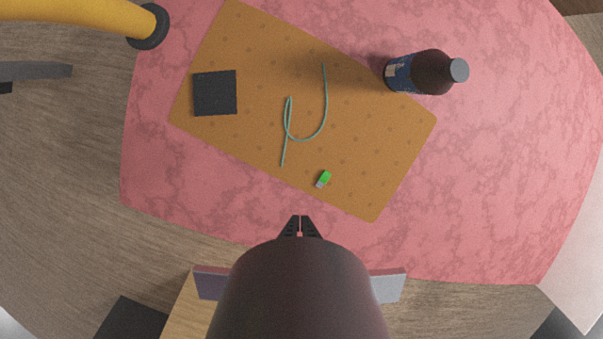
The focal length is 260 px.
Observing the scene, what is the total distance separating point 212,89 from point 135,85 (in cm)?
16.6

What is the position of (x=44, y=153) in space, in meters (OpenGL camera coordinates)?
(-1.783, 0.108, -1.135)

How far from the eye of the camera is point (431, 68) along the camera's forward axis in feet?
0.888

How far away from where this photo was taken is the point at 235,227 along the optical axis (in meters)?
0.488

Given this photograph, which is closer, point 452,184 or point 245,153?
point 245,153

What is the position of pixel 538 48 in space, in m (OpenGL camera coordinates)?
(0.596, 0.305, -0.393)

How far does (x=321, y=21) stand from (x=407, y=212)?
40.5cm

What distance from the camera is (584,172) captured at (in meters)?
0.512

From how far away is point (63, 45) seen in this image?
3.110ft

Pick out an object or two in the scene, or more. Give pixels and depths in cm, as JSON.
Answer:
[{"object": "tile", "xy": [215, 93], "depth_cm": 40.0}, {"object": "USB stick", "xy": [323, 178], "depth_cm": 45.3}, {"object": "bottle", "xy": [425, 72], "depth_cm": 28.0}]

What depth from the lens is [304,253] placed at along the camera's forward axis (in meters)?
0.085

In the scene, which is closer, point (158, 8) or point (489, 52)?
point (158, 8)

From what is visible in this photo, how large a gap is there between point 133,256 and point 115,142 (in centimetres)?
76.7

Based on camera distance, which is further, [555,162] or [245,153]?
[555,162]

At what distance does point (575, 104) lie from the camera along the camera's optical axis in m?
0.438

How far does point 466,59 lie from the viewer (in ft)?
1.335

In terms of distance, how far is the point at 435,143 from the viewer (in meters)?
0.456

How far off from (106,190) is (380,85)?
1.576 m
